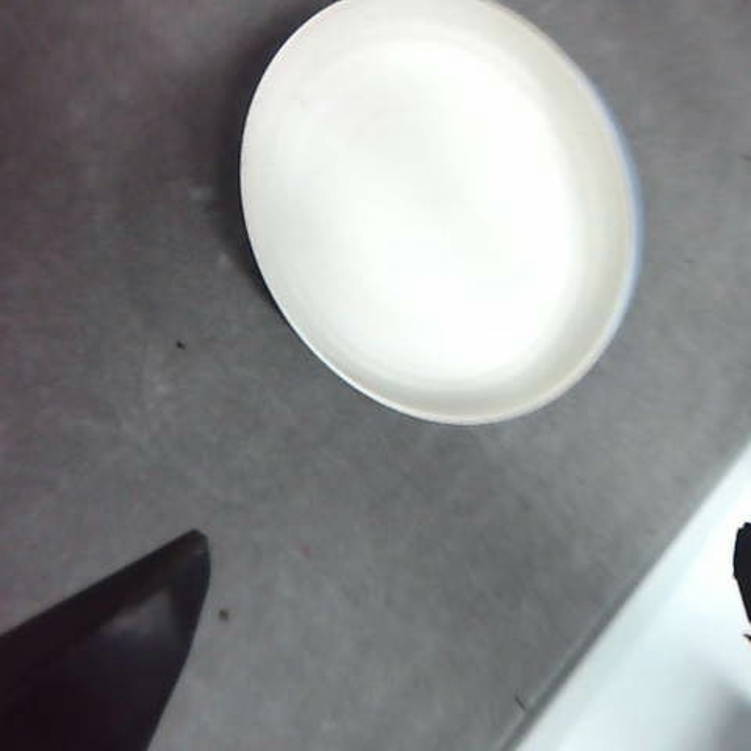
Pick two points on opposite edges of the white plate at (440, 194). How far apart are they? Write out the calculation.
Actual size ≈ 20.3 cm
Edges: (244, 212), (639, 212)
Size in the image = 639 - 244 = 395 px
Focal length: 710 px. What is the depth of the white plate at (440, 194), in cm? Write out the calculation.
Depth = focal length × actual size / size in the image = 710 × 20.3 / 395 = 36.5 cm
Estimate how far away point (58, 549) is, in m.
0.29
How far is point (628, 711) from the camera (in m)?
0.39
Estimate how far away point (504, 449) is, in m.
0.38
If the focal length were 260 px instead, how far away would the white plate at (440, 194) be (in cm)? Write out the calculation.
Depth = focal length × actual size / size in the image = 260 × 20.3 / 395 = 13.4 cm
